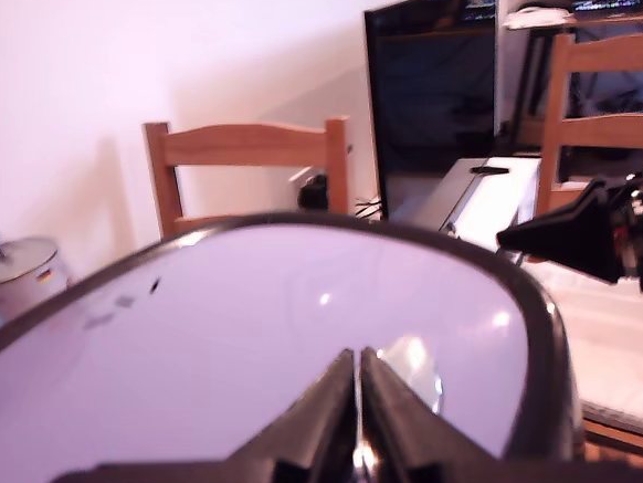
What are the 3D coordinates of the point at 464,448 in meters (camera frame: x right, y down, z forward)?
(0.023, 0.034, 0.081)

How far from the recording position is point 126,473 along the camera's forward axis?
0.058 m

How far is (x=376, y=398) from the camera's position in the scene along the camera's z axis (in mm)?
101

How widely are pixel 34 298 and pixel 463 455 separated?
453 mm

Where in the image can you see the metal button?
[412, 363]

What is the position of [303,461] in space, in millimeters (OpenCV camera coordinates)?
(-3, 34, 78)

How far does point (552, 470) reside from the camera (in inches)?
2.14

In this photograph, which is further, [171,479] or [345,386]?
[345,386]

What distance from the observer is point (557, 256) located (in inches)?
13.56

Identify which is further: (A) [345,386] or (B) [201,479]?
(A) [345,386]

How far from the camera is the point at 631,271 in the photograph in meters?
0.311

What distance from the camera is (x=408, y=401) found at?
9.8cm

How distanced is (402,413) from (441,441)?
11mm

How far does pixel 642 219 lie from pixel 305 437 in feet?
1.005

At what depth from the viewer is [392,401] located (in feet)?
0.322

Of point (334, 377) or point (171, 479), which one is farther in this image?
point (334, 377)

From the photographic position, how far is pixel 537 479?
53 mm
